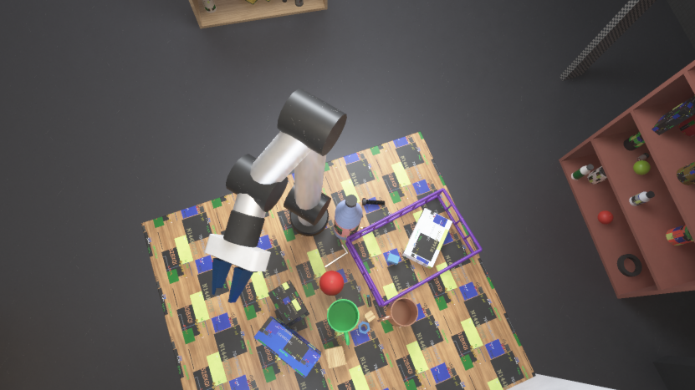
Estimate the true distance between the box at (288, 303) and the mug at (343, 316). Measure in meters. Just the number.
0.2
How much further away from here is the mug at (343, 316) than the point at (271, 322) (meters)? Just the number.
0.2
What's the depth to the box at (288, 303) (meters)? Just the number.
1.1
What's the camera's distance to the point at (319, 103) (meters)? Just the number.
0.8
